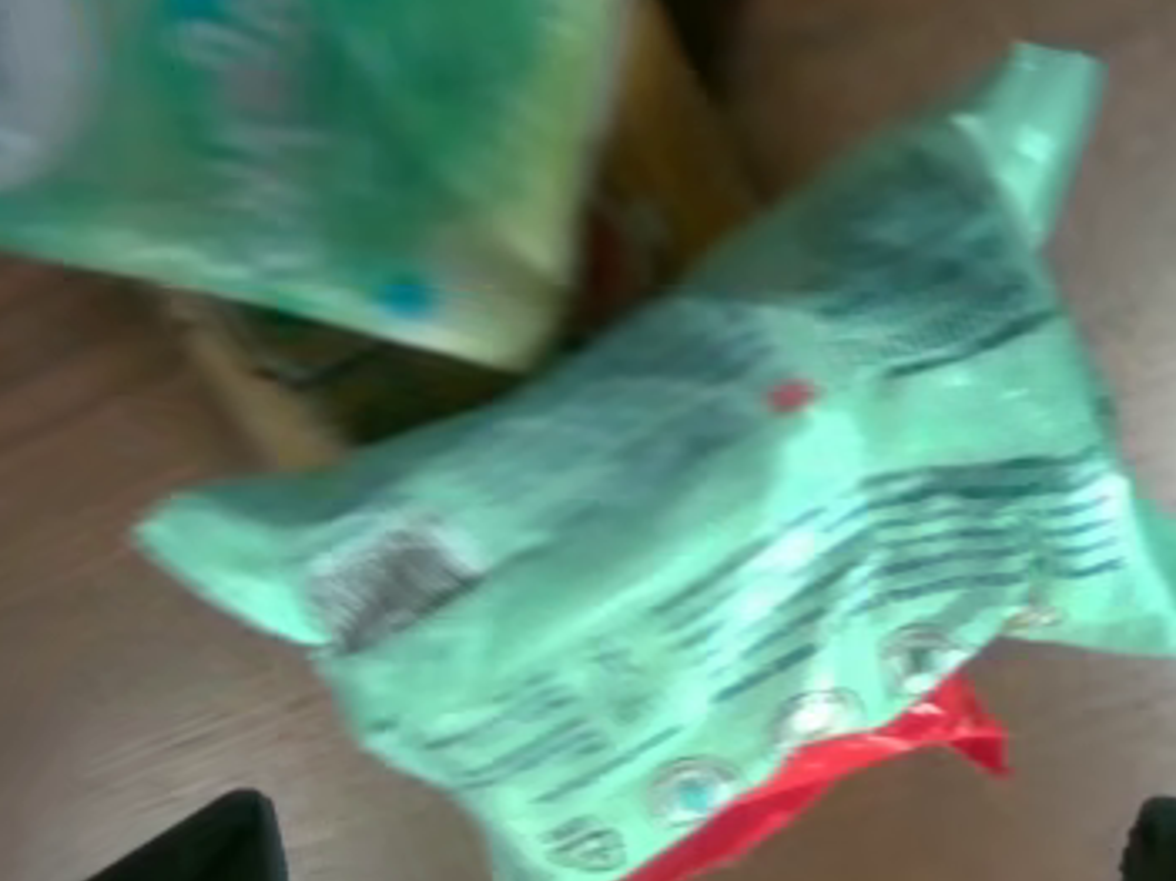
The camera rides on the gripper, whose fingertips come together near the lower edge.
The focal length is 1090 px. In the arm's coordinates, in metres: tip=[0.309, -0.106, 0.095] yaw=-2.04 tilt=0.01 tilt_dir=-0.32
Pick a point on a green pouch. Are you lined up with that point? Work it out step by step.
Green pouch: at (775, 527)
Spot straight below the gripper: (697, 655)
Gap right in the image ≈ 0.008 m
Gap up in the image ≈ 0.017 m
Image right, in the arm's axes = (cos(yaw), sin(yaw)) = (cos(-2.04), sin(-2.04)) = (-0.452, -0.892)
Image up, in the arm's axes = (-sin(yaw), cos(yaw)) = (0.892, -0.452)
Move = gap right × image right + gap up × image up = 0.008 × (-0.452, -0.892) + 0.017 × (0.892, -0.452) = (0.012, -0.015) m
New position = tip + move = (0.309, -0.106) + (0.012, -0.015) = (0.321, -0.121) m
Length of the move = √(0.012² + (-0.015)²) = 0.019 m
Lined up (within 0.02 m)? 0.019 < 0.02, so yes
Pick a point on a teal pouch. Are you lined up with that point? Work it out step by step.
Teal pouch: at (239, 58)
Spot straight below the gripper: (697, 655)
Gap right in the image ≈ -0.046 m
Gap up in the image ≈ 0.063 m
Image right, in the arm's axes = (cos(yaw), sin(yaw)) = (cos(-2.04), sin(-2.04)) = (-0.452, -0.892)
Image up, in the arm's axes = (-sin(yaw), cos(yaw)) = (0.892, -0.452)
Move = gap right × image right + gap up × image up = -0.046 × (-0.452, -0.892) + 0.063 × (0.892, -0.452) = (0.077, 0.013) m
New position = tip + move = (0.309, -0.106) + (0.077, 0.013) = (0.386, -0.093) m
Length of the move = √(0.077² + 0.013²) = 0.078 m
Lined up (within 0.02 m)? 0.078 ≥ 0.02, so no
